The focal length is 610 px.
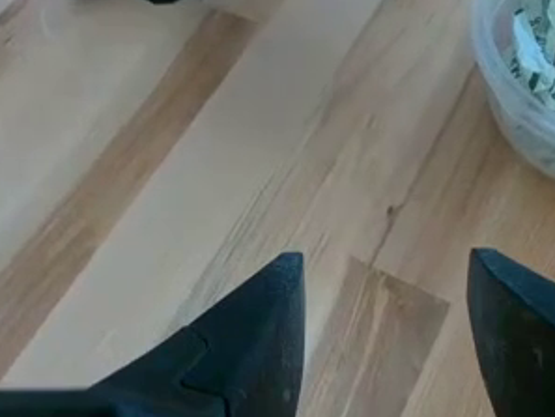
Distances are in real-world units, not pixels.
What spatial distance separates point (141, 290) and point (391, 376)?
98mm

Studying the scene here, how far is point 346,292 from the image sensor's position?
22.1cm

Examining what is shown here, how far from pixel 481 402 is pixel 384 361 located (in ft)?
0.11

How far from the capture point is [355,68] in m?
0.27

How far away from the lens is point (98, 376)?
22.4 centimetres

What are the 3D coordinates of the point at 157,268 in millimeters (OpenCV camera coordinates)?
(-45, 23, 239)

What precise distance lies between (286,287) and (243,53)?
20.8 centimetres

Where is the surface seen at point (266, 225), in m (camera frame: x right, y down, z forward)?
(-0.004, 0.006, 0.239)

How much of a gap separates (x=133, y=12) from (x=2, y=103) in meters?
0.07

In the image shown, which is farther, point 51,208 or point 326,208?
point 51,208

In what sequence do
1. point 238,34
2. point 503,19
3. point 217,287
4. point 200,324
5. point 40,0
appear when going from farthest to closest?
point 40,0
point 238,34
point 217,287
point 503,19
point 200,324

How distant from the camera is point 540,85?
0.558 feet

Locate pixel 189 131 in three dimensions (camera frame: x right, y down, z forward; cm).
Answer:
(-3.7, -3.3, 26.5)

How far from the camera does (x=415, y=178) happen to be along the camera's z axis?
0.774 ft

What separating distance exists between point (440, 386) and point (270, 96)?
13.9 centimetres

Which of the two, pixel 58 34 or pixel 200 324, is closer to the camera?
pixel 200 324

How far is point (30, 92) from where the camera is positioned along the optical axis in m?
0.29

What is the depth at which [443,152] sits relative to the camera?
239 millimetres

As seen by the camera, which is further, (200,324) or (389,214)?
(389,214)

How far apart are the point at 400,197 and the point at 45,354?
0.14m

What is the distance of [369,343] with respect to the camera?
212 millimetres

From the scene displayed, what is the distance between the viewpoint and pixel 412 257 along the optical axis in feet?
0.73

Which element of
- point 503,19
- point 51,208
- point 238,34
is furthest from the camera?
point 238,34
